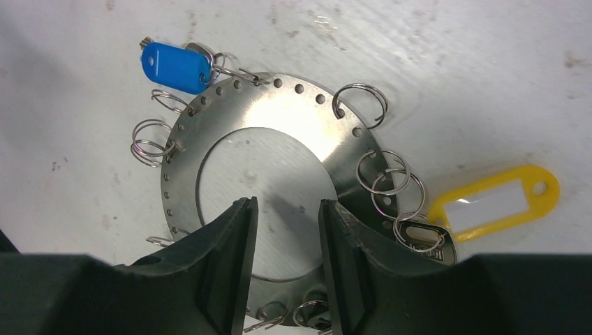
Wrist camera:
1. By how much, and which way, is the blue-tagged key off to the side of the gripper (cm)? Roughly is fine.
left 6 cm
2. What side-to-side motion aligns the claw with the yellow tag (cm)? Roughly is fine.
right 9 cm
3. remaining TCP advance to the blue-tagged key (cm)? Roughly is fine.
6 cm
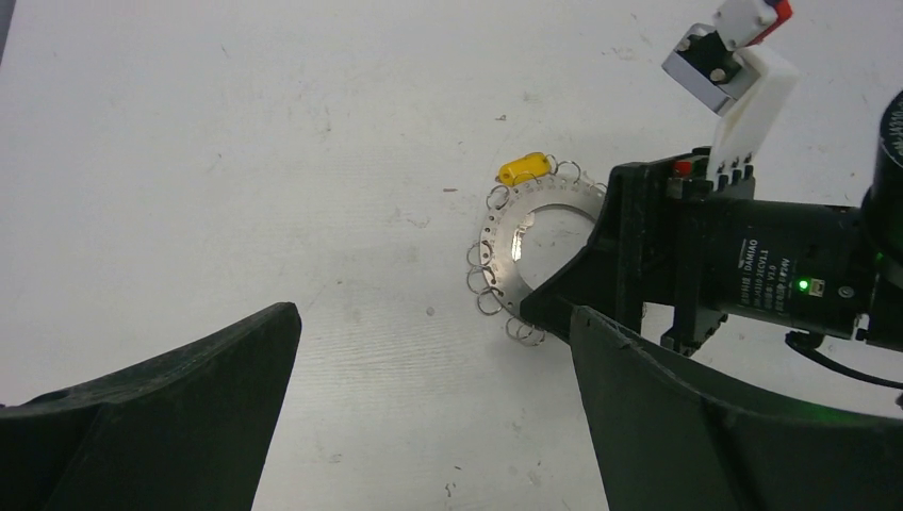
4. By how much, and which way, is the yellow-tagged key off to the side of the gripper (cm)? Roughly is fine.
right 8 cm
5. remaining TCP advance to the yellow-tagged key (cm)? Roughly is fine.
25 cm
